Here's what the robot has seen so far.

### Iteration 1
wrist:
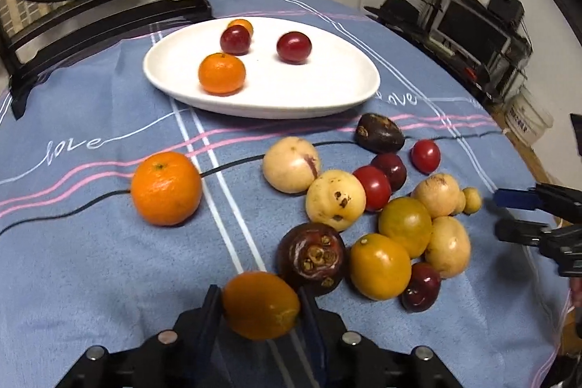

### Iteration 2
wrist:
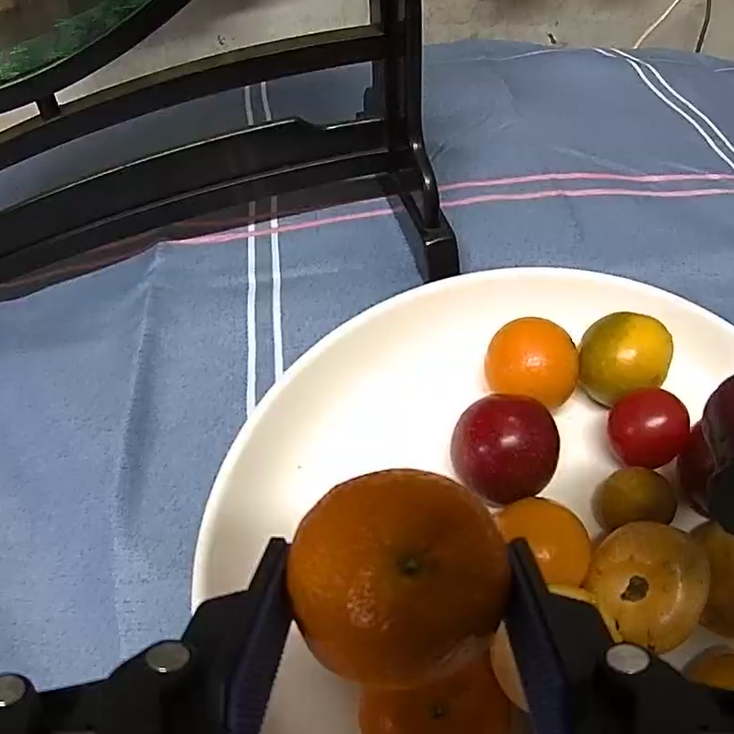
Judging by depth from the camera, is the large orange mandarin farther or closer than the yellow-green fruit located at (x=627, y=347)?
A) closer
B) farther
A) closer
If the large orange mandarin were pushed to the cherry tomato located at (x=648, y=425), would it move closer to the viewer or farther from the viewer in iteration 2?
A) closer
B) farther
B) farther
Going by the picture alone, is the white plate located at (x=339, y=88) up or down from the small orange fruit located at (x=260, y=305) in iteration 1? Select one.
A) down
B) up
B) up
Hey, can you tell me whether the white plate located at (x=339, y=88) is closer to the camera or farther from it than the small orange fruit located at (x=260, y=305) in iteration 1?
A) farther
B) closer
A) farther
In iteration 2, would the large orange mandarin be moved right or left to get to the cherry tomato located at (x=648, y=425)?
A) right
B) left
A) right
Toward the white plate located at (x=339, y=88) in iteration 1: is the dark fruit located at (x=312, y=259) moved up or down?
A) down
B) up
B) up
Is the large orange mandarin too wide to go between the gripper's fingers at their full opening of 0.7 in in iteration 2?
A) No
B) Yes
B) Yes
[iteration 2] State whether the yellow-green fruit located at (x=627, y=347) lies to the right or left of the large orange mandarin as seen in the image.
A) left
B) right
B) right
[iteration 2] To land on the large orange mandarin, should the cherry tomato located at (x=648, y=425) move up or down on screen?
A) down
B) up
A) down
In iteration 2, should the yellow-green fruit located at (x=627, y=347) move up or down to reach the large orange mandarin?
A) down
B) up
A) down
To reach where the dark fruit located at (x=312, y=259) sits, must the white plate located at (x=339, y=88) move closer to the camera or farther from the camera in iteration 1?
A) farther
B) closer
B) closer
